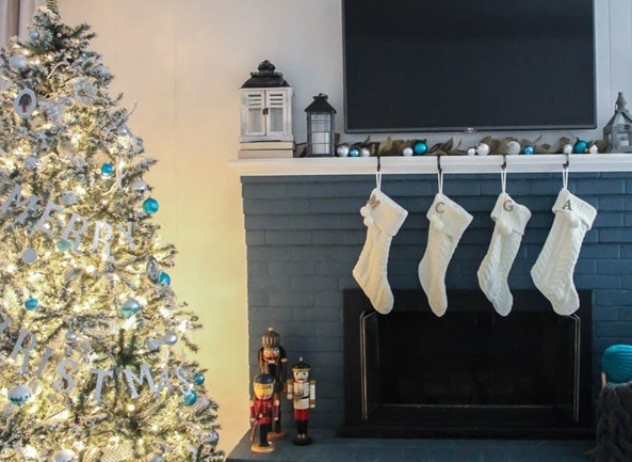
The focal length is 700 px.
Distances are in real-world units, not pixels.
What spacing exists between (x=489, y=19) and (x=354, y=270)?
1.18 meters

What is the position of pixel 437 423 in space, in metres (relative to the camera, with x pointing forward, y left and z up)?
(2.89, -0.50, -0.79)

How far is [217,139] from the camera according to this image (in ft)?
10.2

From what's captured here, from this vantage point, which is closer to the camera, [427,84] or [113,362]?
[113,362]

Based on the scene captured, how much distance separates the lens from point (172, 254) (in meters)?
2.43

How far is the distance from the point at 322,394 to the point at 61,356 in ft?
3.72

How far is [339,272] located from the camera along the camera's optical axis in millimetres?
2929

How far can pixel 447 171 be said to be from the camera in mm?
2827

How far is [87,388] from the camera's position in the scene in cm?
223

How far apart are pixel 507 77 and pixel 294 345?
143cm

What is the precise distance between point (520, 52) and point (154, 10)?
1.61 meters

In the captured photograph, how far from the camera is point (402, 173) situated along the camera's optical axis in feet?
9.36

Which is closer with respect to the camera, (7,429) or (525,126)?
(7,429)

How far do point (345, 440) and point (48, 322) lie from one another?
1.29 metres

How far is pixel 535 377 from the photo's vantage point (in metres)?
2.94

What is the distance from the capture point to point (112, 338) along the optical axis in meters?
2.27

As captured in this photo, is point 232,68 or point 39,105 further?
point 232,68

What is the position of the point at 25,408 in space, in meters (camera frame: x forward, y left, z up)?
(2.17, 0.89, -0.54)

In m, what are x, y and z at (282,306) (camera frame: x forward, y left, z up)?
(2.95, 0.14, -0.32)

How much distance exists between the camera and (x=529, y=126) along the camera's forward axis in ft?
9.49

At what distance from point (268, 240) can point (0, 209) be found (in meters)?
1.09
